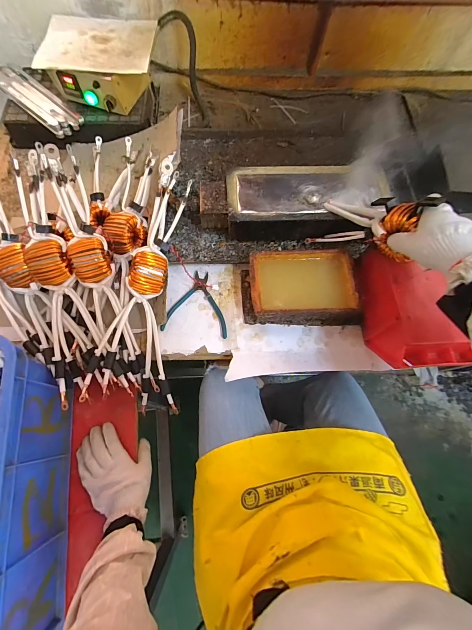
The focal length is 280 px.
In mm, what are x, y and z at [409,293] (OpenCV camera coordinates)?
(300, -39, 496)

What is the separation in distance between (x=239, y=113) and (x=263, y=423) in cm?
83.7

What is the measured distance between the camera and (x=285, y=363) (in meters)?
0.54

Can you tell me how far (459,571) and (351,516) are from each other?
1.32 m

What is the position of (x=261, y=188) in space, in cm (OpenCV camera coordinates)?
(5.3, -26.6, 58.4)

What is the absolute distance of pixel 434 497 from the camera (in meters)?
1.32

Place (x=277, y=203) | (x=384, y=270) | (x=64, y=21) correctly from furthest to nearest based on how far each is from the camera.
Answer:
1. (x=64, y=21)
2. (x=277, y=203)
3. (x=384, y=270)

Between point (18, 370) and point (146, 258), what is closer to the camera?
point (18, 370)

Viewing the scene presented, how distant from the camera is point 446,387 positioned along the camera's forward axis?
1514 mm

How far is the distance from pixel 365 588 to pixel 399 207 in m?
0.48

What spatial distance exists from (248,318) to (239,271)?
109 millimetres

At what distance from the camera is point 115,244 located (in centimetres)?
55.3

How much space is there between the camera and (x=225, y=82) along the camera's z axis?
2.756 ft

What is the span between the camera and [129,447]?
0.56m

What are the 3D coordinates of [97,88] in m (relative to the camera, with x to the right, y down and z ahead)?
(-0.333, -0.541, 0.652)

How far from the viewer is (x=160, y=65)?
803 millimetres

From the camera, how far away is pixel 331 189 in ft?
1.94

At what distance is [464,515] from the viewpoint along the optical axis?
49.58 inches

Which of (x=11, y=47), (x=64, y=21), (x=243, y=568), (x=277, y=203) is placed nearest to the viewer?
(x=243, y=568)

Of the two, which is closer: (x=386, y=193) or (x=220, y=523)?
(x=220, y=523)

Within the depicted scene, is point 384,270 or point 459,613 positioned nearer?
point 459,613

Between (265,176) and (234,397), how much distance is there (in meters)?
0.46

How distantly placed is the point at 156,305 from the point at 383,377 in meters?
1.29
